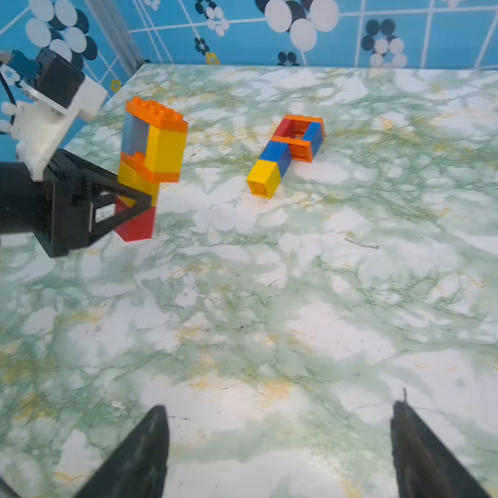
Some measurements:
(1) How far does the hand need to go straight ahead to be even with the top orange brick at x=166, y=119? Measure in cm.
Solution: 25.0
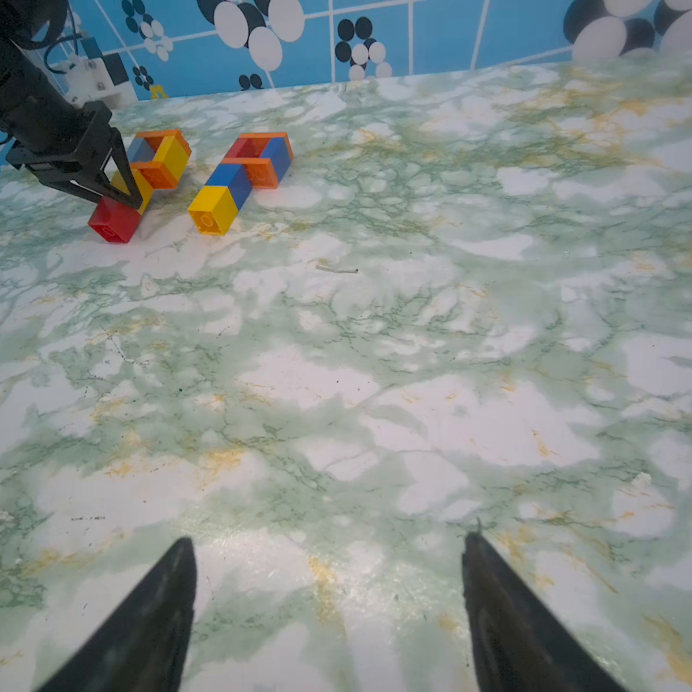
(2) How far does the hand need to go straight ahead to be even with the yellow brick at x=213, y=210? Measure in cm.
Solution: 35.6
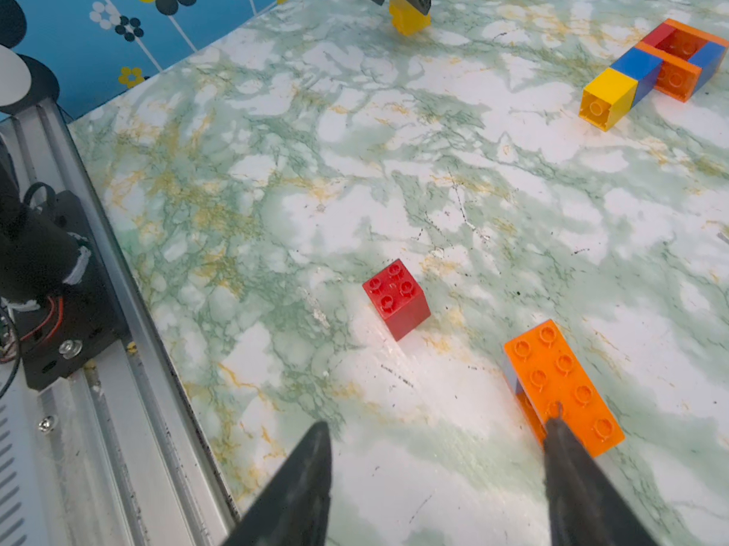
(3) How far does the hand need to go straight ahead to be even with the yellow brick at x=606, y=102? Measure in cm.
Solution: 31.3
